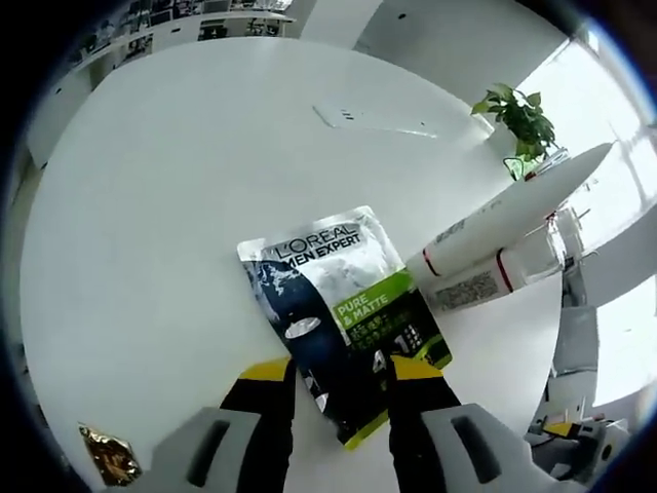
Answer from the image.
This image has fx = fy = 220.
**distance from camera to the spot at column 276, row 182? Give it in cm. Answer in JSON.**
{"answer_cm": 16.2}

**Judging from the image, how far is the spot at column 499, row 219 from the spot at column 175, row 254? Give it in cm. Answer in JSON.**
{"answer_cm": 19.5}

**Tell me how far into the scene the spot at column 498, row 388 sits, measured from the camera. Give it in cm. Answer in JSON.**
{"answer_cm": 17.2}

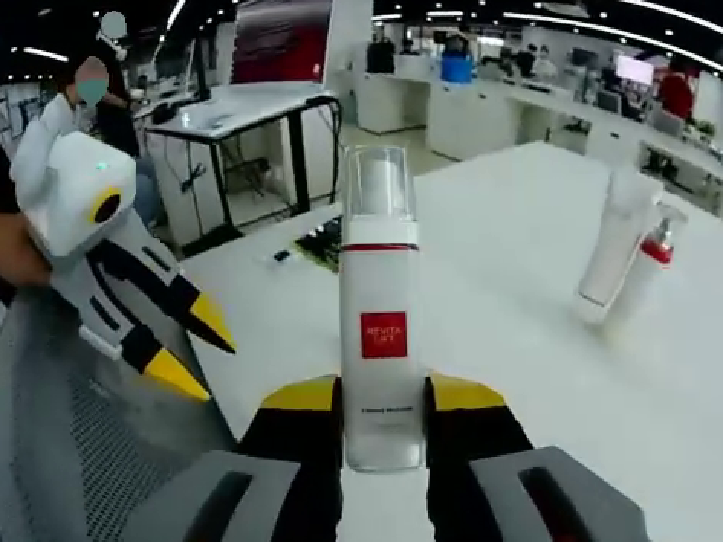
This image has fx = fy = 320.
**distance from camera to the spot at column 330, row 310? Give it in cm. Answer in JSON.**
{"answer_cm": 35.5}

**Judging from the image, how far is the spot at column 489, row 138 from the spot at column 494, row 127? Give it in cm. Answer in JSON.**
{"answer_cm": 11.0}

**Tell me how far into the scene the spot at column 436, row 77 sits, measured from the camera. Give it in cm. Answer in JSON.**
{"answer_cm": 272.6}

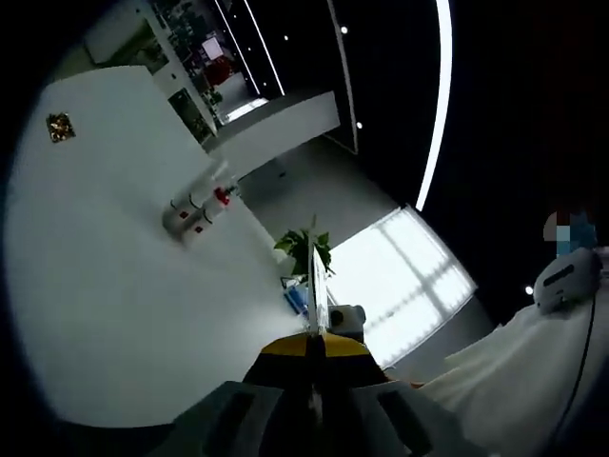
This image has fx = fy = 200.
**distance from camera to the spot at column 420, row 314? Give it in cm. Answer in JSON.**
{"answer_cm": 214.4}

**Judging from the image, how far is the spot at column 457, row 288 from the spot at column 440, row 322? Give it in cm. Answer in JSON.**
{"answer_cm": 51.7}

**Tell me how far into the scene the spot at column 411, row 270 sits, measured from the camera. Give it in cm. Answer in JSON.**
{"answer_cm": 241.6}

